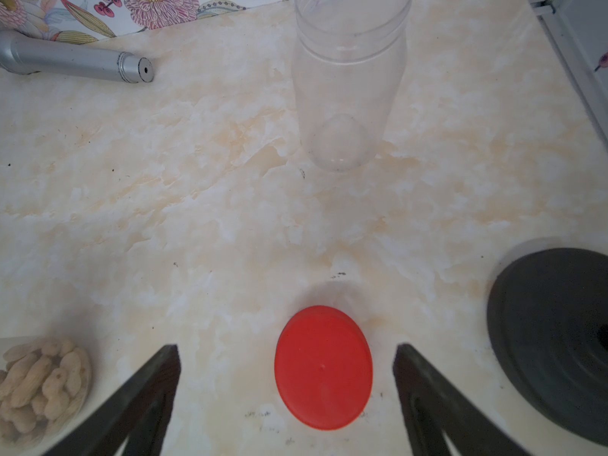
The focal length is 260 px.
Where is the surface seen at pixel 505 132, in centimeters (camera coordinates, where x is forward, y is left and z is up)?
(24.0, -18.0, 8.1)

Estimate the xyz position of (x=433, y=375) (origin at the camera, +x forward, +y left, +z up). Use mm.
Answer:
(80, -38, -41)

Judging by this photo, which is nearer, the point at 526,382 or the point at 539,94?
the point at 526,382

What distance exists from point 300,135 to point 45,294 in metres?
0.287

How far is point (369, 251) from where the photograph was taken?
8.71 inches

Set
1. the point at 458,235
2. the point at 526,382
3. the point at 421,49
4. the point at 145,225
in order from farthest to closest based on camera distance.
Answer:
1. the point at 421,49
2. the point at 145,225
3. the point at 458,235
4. the point at 526,382

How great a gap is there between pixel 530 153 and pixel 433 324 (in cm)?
16.4

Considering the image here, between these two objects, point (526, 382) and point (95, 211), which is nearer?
point (526, 382)

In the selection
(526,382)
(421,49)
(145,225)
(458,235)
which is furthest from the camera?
(421,49)

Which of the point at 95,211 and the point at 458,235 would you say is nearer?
the point at 458,235

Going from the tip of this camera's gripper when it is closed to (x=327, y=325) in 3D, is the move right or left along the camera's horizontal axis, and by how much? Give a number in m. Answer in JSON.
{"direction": "right", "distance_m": 0.022}

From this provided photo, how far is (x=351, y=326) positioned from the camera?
18.1 cm

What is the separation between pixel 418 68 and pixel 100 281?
0.373 metres

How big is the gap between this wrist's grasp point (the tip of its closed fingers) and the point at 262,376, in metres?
0.124

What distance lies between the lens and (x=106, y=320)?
0.728 ft

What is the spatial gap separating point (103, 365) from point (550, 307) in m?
0.348

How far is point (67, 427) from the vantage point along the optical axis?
20.1 cm

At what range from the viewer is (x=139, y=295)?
0.226 metres

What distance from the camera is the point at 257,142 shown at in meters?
0.259

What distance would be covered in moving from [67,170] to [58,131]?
60mm

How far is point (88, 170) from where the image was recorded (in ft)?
0.881

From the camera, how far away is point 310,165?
9.74 inches

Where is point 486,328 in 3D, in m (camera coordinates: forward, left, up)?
(0.200, -0.133, -0.068)

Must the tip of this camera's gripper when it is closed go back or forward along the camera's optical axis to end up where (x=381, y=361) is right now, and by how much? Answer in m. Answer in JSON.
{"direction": "forward", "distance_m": 0.102}

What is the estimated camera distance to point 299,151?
0.828 feet

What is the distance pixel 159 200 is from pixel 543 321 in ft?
1.076

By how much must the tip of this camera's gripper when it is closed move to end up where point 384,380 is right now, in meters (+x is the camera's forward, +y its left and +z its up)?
(0.099, -0.064, -0.057)
